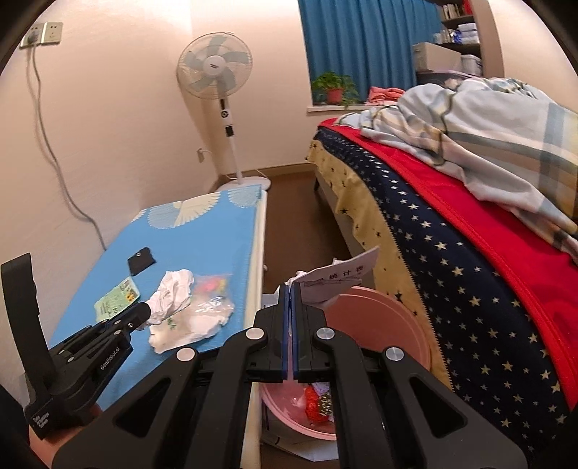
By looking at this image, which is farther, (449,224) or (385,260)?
(385,260)

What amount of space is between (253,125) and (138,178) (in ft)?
3.30

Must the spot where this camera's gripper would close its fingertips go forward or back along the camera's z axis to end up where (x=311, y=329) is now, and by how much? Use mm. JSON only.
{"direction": "back", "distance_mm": 44}

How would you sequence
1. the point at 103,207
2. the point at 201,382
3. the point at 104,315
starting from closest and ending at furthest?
the point at 201,382
the point at 104,315
the point at 103,207

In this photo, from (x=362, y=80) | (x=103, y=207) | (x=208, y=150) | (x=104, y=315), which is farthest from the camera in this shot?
(x=362, y=80)

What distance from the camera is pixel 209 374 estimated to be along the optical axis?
2.49 inches

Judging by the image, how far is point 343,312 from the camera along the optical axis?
374 mm

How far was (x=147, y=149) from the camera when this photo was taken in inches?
28.15

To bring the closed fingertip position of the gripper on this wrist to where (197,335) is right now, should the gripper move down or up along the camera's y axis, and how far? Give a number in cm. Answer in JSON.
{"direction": "down", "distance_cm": 8.9}

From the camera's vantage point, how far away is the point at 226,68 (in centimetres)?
95.5

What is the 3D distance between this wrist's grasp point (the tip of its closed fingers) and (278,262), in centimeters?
77.5

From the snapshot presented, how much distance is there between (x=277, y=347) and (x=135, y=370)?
0.977 ft

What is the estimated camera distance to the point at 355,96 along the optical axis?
159.4 centimetres

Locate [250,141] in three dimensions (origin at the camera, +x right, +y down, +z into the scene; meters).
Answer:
(-0.277, -0.703, 1.500)

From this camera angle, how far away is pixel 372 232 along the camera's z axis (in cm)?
44.5

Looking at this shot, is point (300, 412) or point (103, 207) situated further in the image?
point (103, 207)

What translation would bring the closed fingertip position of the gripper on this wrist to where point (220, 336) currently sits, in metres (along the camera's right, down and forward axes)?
(-0.093, 0.098, 0.140)

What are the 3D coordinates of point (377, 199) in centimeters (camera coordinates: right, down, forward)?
(16.9, -7.3, 39.7)

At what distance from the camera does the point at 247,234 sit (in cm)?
45.4

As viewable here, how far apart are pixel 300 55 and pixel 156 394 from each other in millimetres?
1712

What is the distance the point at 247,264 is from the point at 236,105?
139.1 centimetres

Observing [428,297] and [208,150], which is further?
[208,150]

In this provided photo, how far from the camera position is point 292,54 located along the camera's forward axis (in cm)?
114.1

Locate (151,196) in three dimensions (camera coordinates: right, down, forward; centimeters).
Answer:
(-54.5, -16.3, 75.2)

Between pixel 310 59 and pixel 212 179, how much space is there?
1.46 metres

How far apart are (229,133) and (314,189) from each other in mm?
651

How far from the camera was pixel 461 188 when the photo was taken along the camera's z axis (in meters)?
0.26
